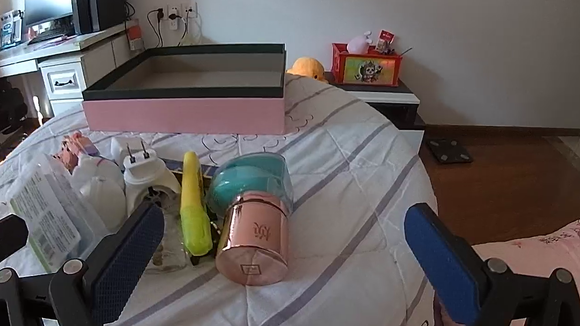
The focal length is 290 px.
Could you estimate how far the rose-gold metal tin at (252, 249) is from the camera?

I'd estimate 158 millimeters.

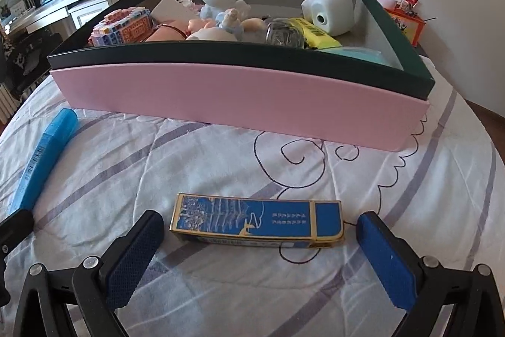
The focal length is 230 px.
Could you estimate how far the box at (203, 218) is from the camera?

I'd estimate 99 millimeters.

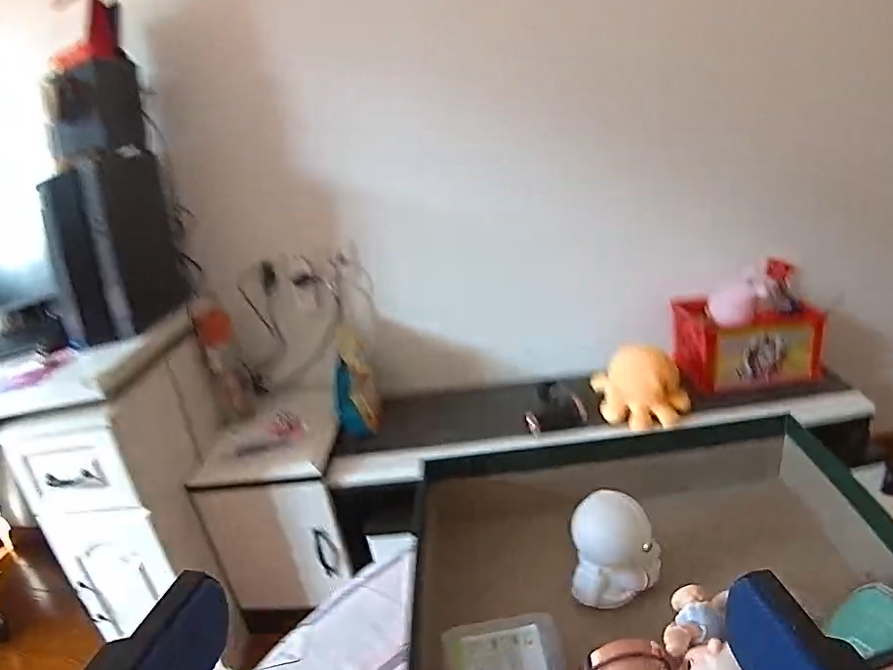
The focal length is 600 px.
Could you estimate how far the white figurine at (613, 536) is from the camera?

I'd estimate 317 millimeters.

